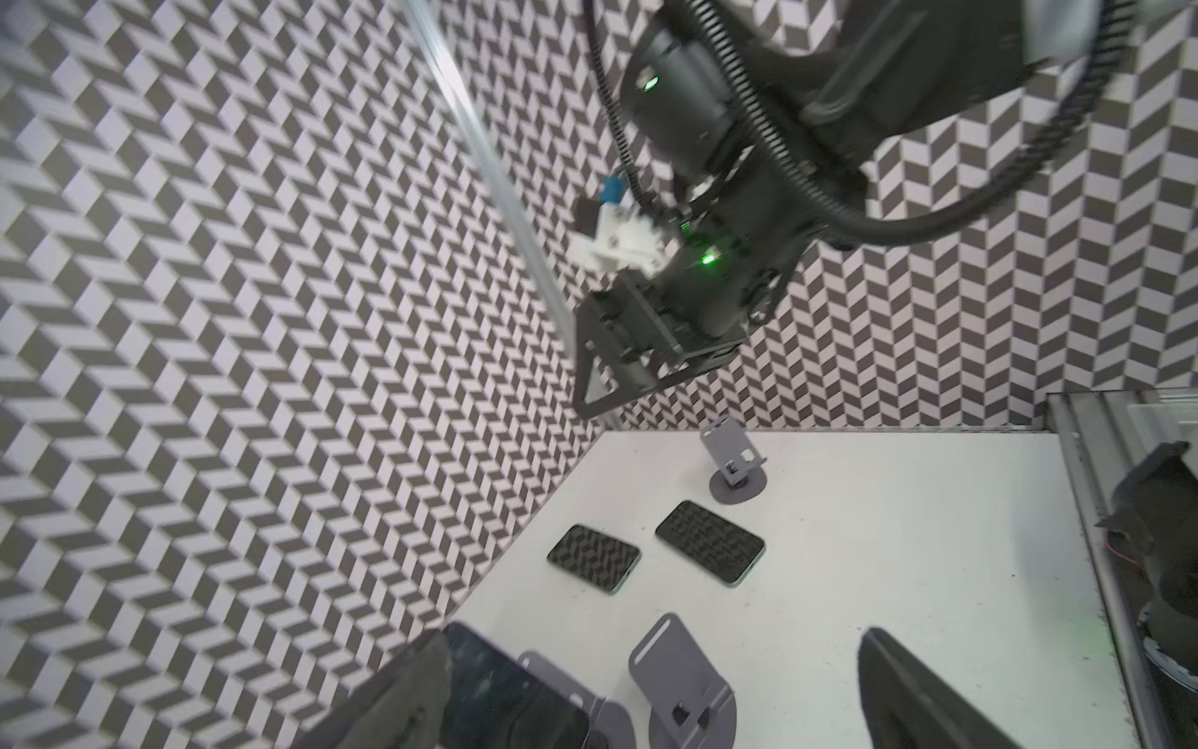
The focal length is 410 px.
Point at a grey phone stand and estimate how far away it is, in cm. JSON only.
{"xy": [692, 721], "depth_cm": 33.9}
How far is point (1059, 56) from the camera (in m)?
0.146
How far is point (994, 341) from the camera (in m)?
0.527
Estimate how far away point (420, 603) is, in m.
0.611
